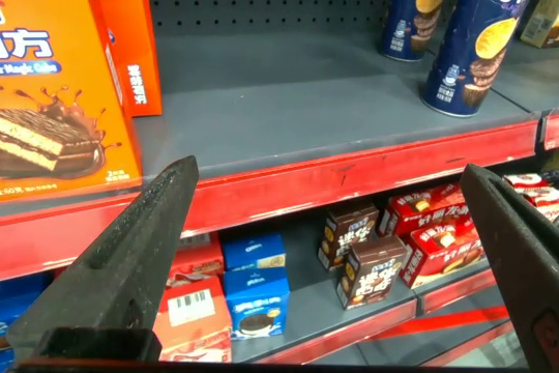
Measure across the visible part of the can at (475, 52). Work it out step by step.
Physical size ~ 6.2 cm
Edges: (444, 39), (500, 63)
Apparent size = sqrt((500 - 444)**2 + (63 - 39)**2) = 61 px
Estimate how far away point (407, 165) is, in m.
0.340
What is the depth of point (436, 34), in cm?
59.6
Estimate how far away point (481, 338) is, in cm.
105.3
